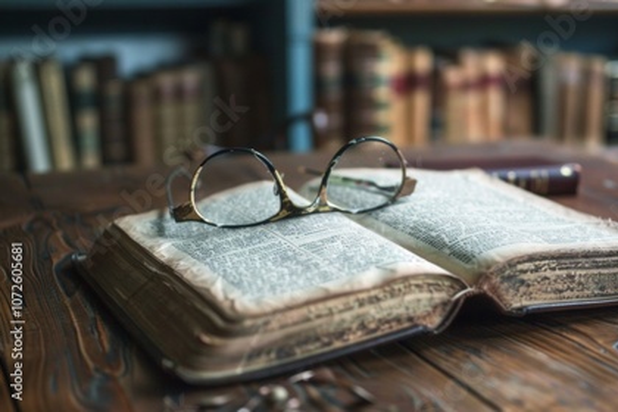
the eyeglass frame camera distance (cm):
76.3
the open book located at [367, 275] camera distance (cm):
67.0
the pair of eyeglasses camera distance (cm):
80.3
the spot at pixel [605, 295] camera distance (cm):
71.7
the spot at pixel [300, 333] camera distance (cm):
64.6
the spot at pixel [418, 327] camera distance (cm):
66.8
